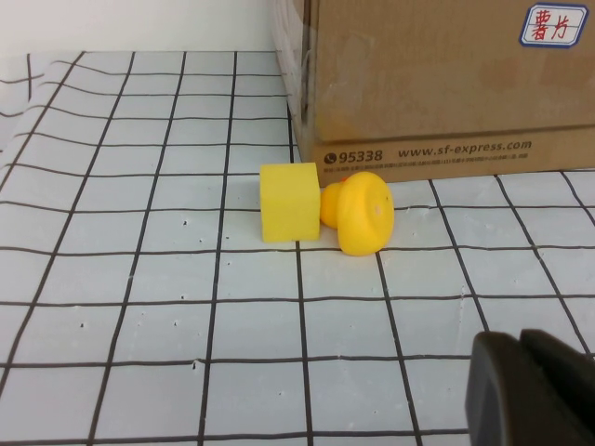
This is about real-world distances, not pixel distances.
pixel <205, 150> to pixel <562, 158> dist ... 25.8 cm
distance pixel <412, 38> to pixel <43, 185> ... 25.9 cm
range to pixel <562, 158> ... 40.1 cm
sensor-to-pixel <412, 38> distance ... 31.7 cm
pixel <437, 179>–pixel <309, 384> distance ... 19.3 cm
